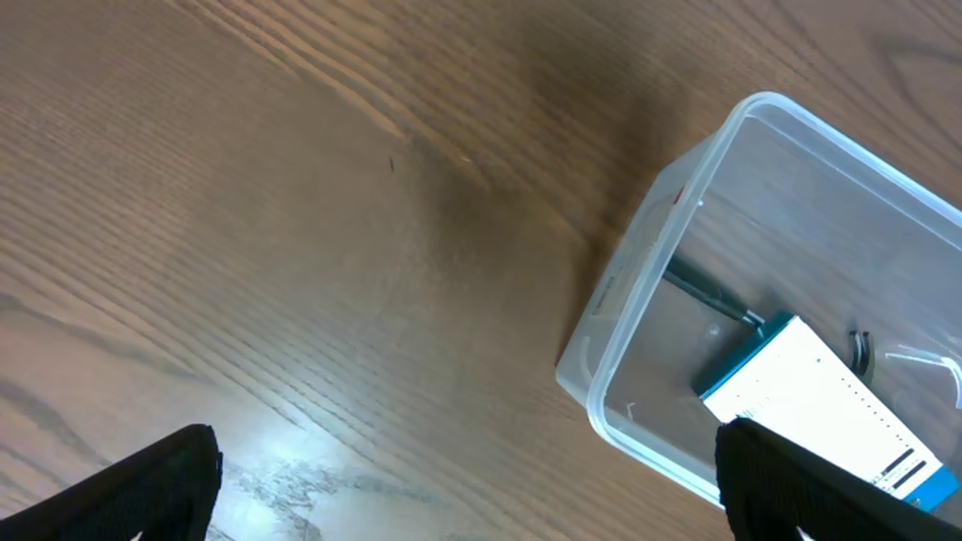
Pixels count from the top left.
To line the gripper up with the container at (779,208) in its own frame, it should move 20.7 cm to the right and 3.8 cm down.
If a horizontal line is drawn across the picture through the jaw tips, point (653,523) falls below it.
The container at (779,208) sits 33.2 cm from the gripper's fingertips.
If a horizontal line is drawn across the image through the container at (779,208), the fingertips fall below it.
